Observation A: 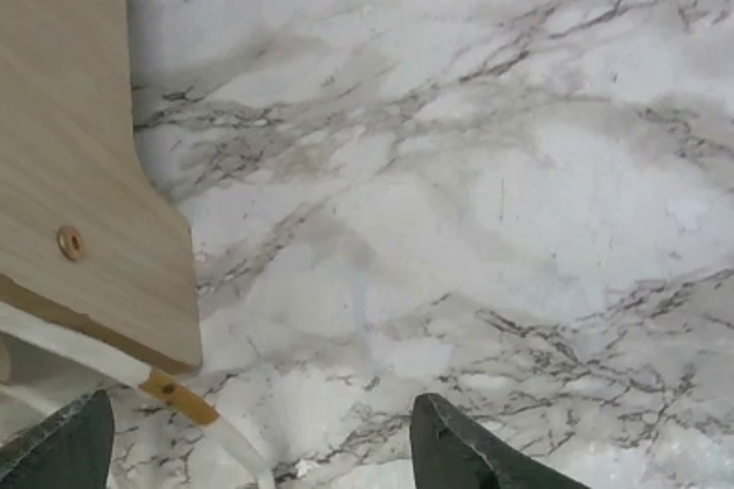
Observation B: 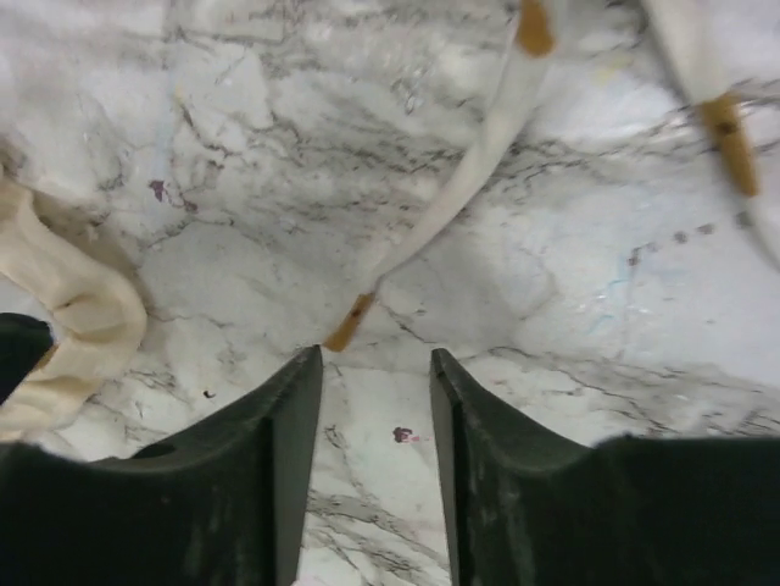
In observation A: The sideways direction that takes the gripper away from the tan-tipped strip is right.
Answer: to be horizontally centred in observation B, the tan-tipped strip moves left.
